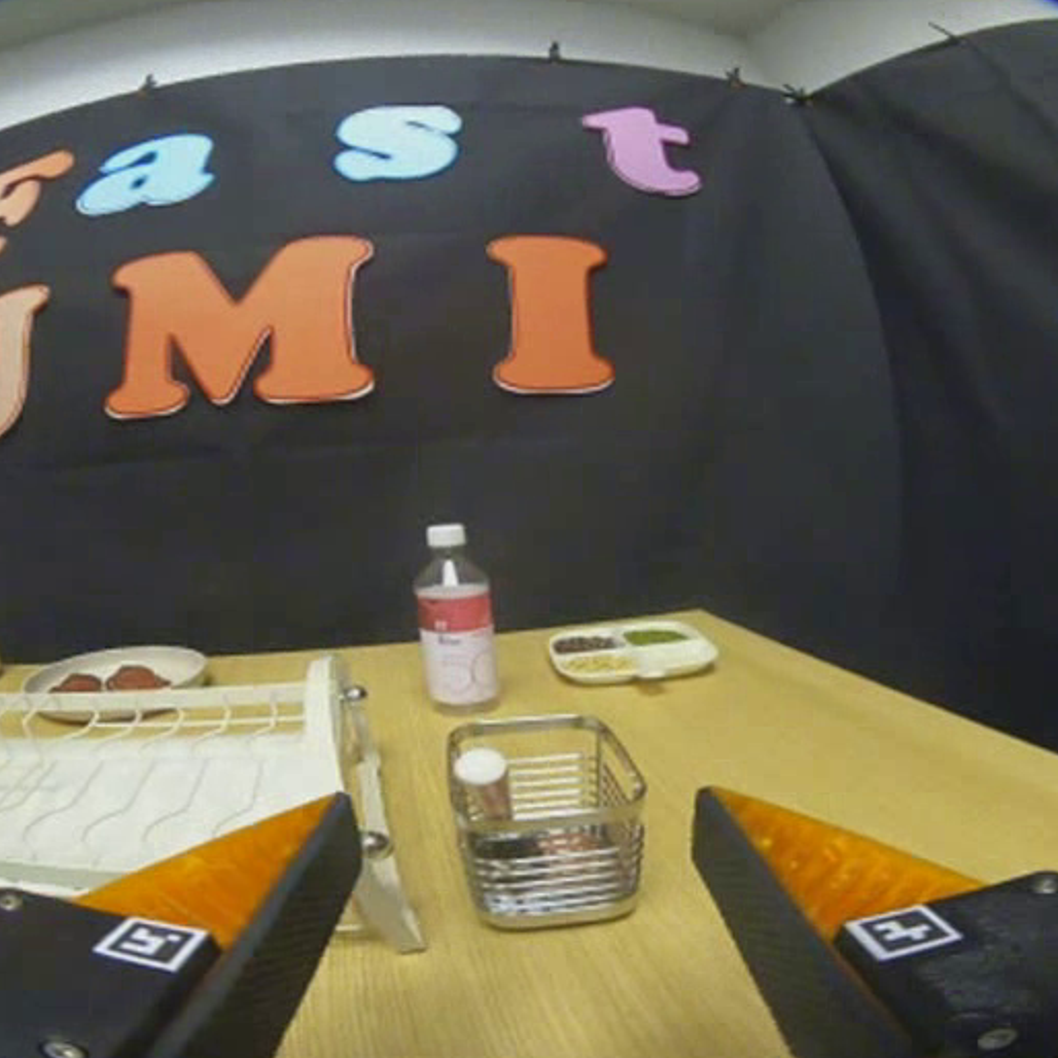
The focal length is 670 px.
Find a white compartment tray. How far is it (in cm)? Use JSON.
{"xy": [632, 649], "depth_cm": 66.0}
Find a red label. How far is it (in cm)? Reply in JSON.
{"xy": [455, 618], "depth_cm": 52.8}
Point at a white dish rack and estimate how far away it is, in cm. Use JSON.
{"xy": [52, 793], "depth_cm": 36.8}
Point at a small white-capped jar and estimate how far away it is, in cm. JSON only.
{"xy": [484, 783], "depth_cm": 23.5}
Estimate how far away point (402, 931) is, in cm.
24.0
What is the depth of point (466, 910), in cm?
27.5
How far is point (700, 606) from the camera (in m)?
0.864
